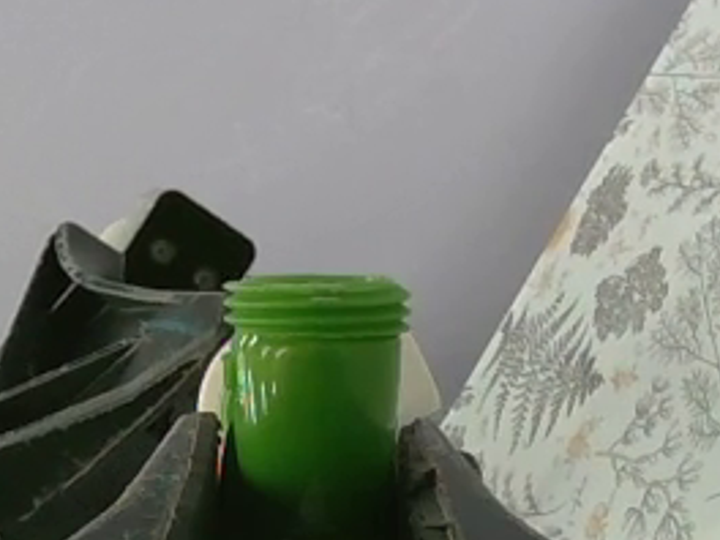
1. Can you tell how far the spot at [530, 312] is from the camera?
0.68 m.
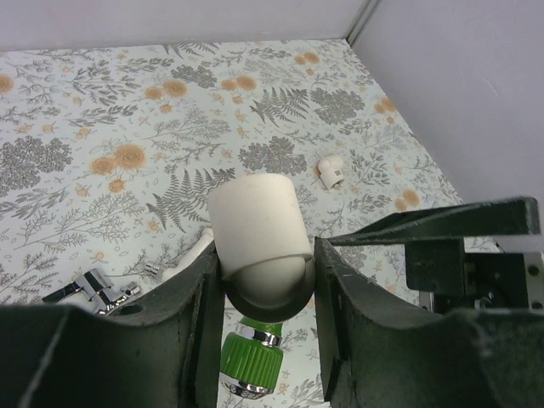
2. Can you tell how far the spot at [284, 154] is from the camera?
0.62 m.
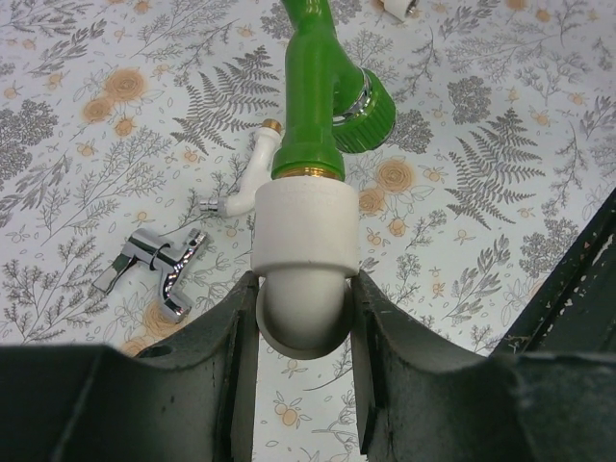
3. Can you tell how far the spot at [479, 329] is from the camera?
0.35 m.
